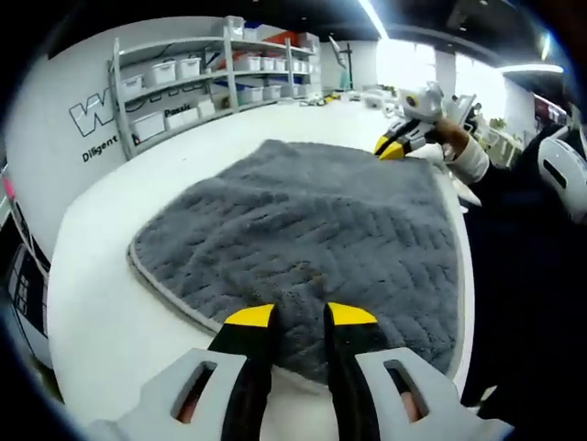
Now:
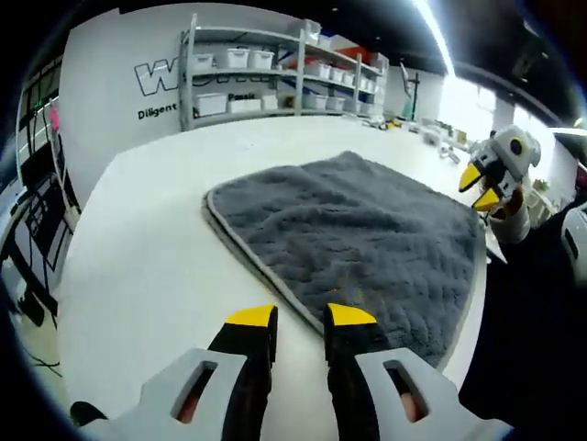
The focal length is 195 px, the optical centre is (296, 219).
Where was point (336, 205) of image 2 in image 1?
[263, 207]
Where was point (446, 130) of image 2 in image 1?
[388, 91]
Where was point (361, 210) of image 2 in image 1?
[294, 204]
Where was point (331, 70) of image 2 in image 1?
[261, 60]
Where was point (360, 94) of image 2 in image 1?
[295, 77]
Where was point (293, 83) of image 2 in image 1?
[226, 82]
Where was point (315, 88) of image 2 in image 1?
[248, 82]
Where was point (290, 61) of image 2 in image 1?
[218, 61]
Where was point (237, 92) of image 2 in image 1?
[172, 106]
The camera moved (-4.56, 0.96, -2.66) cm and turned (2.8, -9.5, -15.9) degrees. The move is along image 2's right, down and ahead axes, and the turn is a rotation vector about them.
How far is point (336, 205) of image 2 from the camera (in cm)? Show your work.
Match in image 1: (263, 207)
Lens distortion: small
With the camera's turn undone = (263, 207) rotated by (-2.8, 9.5, 15.9) degrees = (298, 213)
Parallax in x = 298 - 336 = -38 px
Pixels from centre = 298 - 296 = 2 px
Depth = (focal length * move right - pixels from centre * move ahead) / parallax = (195 * (-4.56) - 2 * (-2.66)) / (-38) = (-889.2 - (-5.32)) / (-38) = -883.88 / (-38) = 23.3 cm
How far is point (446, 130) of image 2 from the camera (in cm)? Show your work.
Match in image 1: (388, 91)
Lens distortion: too large to triangulate
Estimated depth: about 255.9 cm
